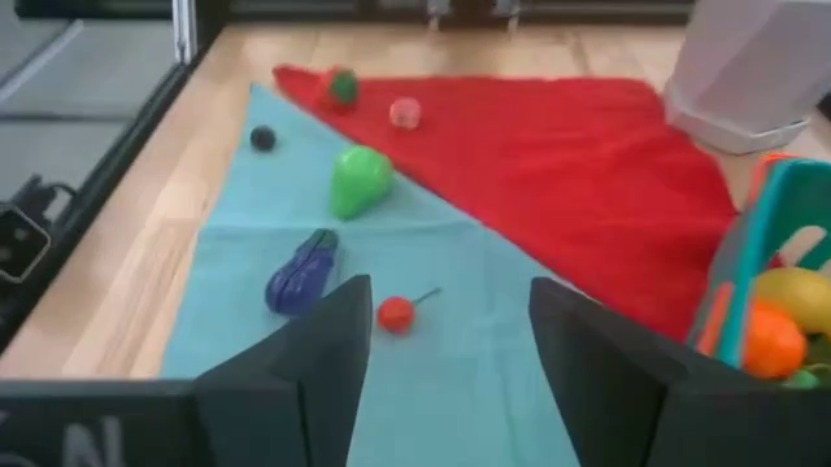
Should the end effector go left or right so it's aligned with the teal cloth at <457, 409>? Confirmed: right.
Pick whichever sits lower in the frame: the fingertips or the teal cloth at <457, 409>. The teal cloth at <457, 409> is lower in the frame.
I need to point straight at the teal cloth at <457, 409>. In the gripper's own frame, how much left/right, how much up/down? The gripper should go 1.5 cm to the right and 13.4 cm down.
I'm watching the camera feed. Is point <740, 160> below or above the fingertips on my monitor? Point <740, 160> appears above the fingertips in the photo.
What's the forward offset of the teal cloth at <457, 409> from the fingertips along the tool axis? Estimated 10.4 cm.
